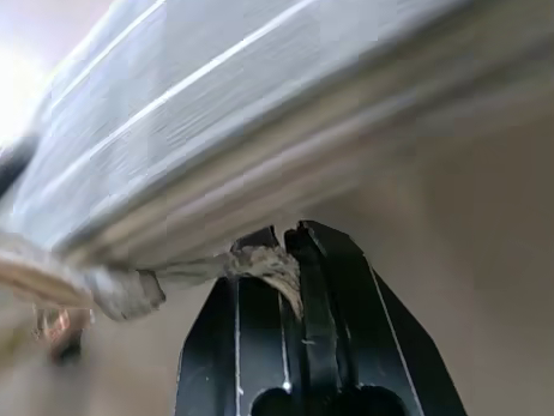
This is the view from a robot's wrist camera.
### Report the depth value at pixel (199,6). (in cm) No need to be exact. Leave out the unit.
9

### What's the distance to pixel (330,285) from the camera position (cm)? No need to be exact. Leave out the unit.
7

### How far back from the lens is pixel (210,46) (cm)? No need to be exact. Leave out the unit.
8

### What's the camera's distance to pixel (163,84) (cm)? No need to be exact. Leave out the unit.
8

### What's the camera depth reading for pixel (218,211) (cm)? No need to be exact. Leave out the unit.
7

